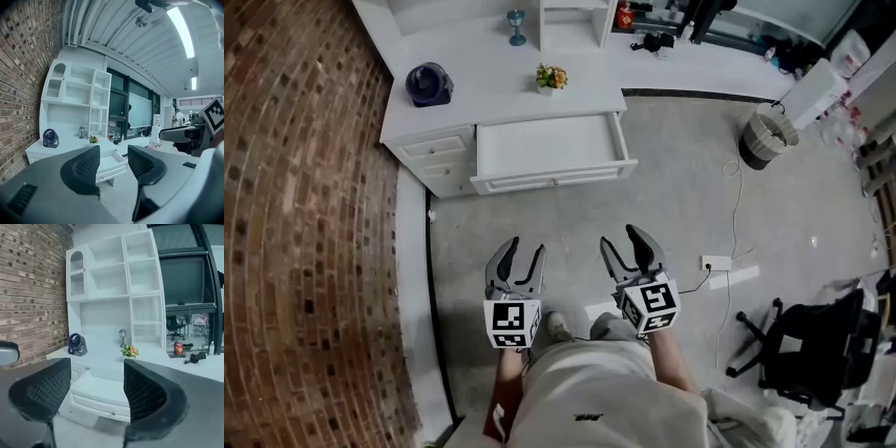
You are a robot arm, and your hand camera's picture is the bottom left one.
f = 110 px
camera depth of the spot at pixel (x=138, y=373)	98 mm.
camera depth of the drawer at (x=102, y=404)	536 mm.
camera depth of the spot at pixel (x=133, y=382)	106 mm.
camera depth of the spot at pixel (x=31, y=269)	702 mm.
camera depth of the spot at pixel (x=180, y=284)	1359 mm.
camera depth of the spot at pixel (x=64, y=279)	1179 mm.
